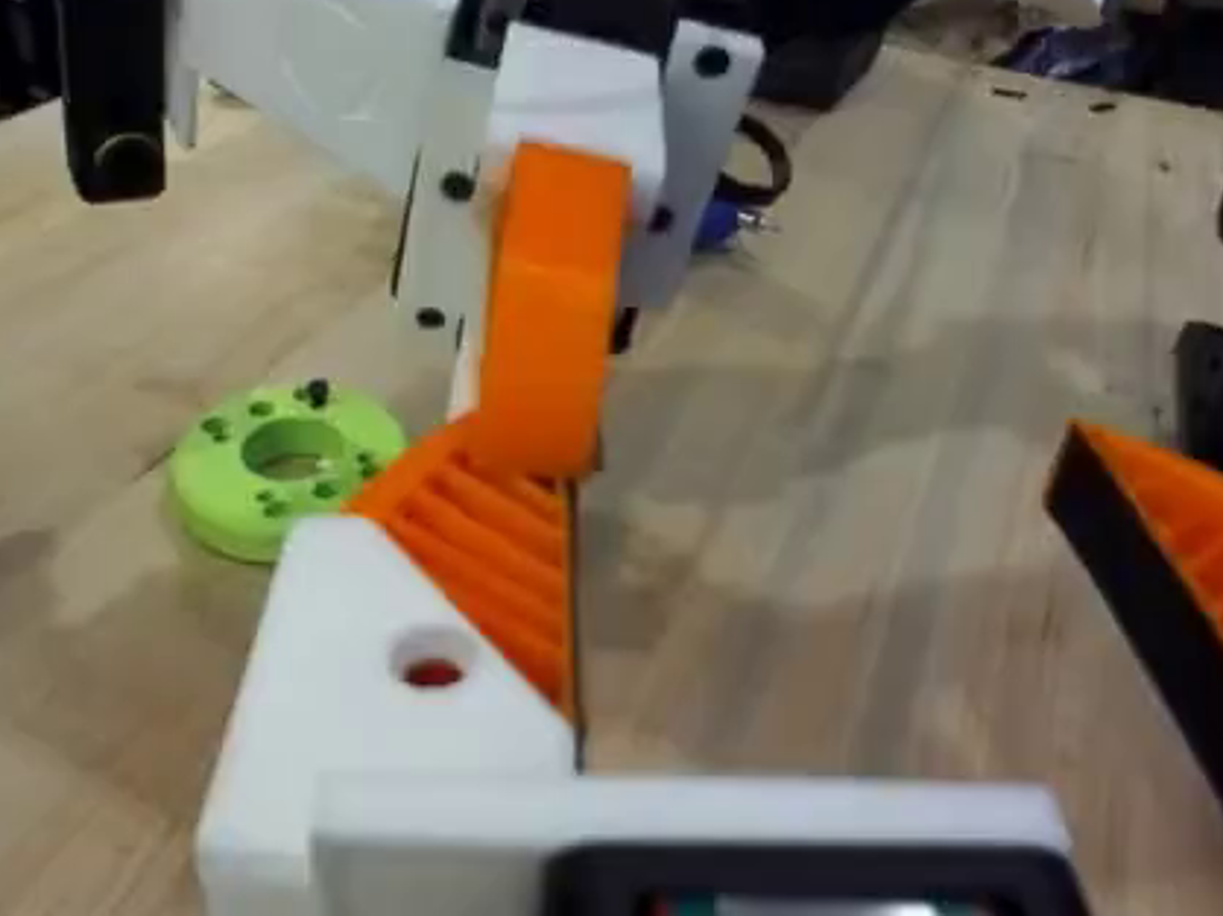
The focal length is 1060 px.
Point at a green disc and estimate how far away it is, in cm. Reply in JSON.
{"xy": [288, 466], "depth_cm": 42.4}
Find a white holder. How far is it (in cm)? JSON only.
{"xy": [618, 112], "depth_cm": 19.4}
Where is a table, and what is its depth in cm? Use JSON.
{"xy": [896, 364], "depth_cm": 52.1}
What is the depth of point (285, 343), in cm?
49.9
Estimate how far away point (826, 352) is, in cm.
52.6
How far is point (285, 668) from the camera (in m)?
0.135
